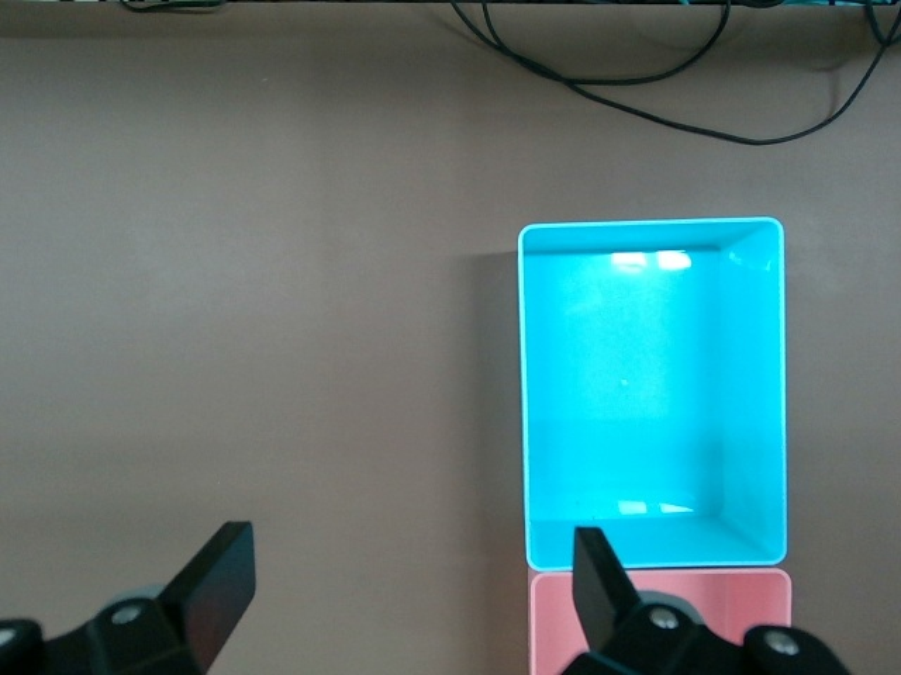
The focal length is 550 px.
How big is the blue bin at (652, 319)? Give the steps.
Actual span ≈ 32.0 cm
Edge pixels: (650, 221), (658, 566)
Span in the image = sqrt((658 - 650)^2 + (566 - 221)^2) = 345 px
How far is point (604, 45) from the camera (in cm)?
58.4
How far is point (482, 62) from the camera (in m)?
0.59
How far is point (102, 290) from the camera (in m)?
0.60
